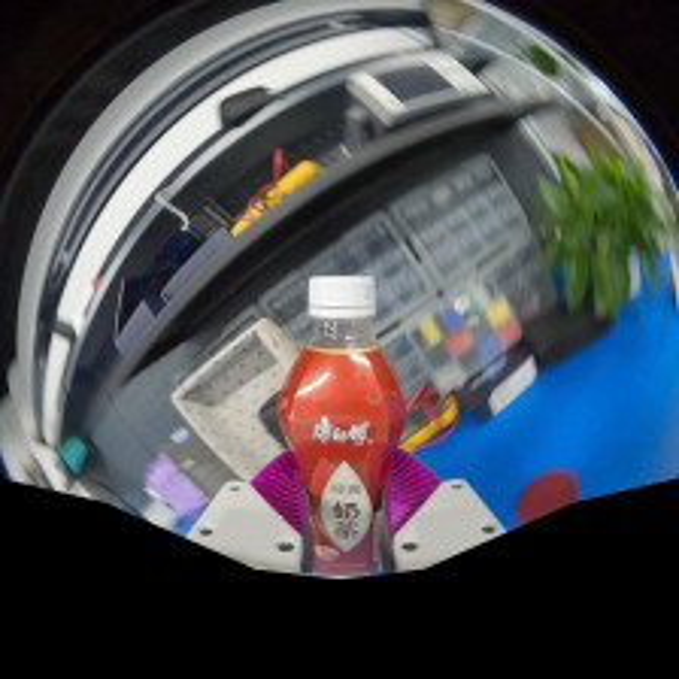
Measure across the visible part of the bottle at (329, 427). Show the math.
Real size ≈ 5.0 cm
Edges: (286, 438), (404, 409)
Size in pixels = √((404 − 286)² + (438 − 409)²) = 122 px
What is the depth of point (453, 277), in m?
0.459
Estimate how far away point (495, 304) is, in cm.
41.8
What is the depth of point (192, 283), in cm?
32.5
